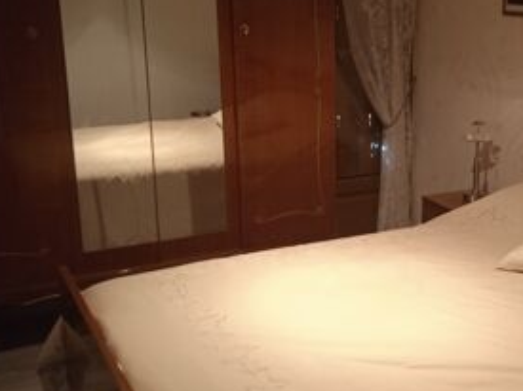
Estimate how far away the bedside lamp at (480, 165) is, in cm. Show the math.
Edge pixels: (477, 119), (479, 198)
True span ≈ 38.5 cm
Span in the image = sqrt((479 - 477)^2 + (198 - 119)^2) = 79 px
Focal length ≈ 740 px
Depth = focal length * true span / span in the image = 740 * 38.5 / 79 = 360.6 cm
